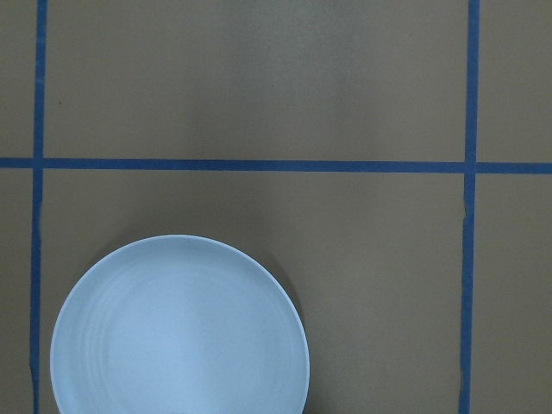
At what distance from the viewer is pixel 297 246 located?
1.230 feet

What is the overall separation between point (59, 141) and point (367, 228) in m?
0.30

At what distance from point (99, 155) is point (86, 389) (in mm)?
220

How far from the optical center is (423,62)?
36.7cm

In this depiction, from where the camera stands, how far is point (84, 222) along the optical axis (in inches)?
15.10

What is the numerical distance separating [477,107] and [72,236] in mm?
400

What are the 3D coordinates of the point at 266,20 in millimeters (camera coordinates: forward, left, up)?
(373, 10, 174)

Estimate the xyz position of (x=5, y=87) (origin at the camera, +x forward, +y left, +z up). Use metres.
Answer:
(0.385, 0.263, 0.115)

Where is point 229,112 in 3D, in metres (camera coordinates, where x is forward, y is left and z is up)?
(0.376, 0.044, 0.088)

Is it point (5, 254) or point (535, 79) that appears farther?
point (5, 254)

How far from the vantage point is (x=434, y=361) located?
0.37 meters

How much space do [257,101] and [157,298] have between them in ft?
0.69

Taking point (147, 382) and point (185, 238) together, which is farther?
point (147, 382)

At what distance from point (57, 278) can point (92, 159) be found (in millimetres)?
120

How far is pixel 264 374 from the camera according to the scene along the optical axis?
1.220 feet

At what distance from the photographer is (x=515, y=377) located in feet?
1.20

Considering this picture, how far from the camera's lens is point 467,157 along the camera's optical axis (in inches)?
14.43

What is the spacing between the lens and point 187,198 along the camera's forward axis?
37.9 cm

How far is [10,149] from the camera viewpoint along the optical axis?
386 mm

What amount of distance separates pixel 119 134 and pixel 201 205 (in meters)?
0.10
